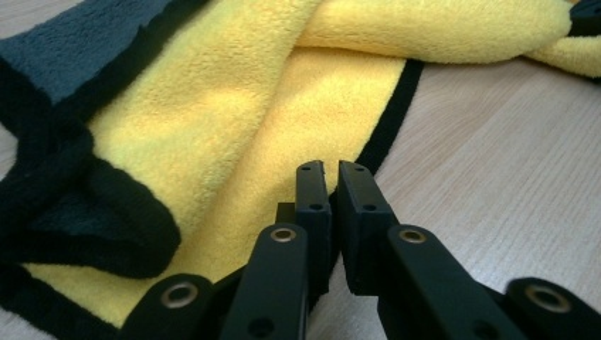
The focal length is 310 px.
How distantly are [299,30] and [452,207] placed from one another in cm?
9.8

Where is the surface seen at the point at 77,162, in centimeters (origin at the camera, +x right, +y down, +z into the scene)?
(-6.8, -0.3, 9.2)

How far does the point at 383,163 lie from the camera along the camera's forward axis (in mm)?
129

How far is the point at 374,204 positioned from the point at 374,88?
90 millimetres

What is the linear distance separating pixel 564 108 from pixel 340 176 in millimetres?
146

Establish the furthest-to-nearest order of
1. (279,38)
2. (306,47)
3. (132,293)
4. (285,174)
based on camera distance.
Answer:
(306,47), (279,38), (285,174), (132,293)

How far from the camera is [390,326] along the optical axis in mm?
69

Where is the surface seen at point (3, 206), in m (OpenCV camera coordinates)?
(-0.084, 0.010, 0.086)

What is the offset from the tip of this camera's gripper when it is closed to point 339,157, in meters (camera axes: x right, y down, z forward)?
(0.006, -0.012, 0.008)

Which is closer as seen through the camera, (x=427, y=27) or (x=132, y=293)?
(x=132, y=293)

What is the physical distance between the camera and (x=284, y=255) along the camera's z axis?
2.48 inches

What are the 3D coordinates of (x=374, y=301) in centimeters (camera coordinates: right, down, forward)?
(2.5, 4.4, 10.3)

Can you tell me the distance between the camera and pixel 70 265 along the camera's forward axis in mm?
95

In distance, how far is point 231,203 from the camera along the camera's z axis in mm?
110

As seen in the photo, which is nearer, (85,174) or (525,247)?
(85,174)

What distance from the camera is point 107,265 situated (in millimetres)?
86

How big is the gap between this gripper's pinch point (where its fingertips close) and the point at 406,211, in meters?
0.03

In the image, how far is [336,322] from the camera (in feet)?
0.32

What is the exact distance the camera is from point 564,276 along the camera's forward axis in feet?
0.37

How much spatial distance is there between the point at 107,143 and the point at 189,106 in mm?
35

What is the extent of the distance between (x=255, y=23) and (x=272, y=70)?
20mm

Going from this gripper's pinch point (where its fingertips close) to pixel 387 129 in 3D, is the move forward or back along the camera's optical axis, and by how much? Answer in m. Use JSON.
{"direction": "forward", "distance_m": 0.024}

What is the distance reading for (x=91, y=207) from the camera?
8.9 centimetres

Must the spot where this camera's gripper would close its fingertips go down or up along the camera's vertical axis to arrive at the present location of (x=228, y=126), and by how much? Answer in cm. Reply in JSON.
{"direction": "up", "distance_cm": 2.4}

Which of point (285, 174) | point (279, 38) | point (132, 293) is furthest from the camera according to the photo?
point (279, 38)

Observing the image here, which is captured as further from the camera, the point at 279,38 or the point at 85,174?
the point at 279,38

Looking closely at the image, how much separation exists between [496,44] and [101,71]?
18.1cm
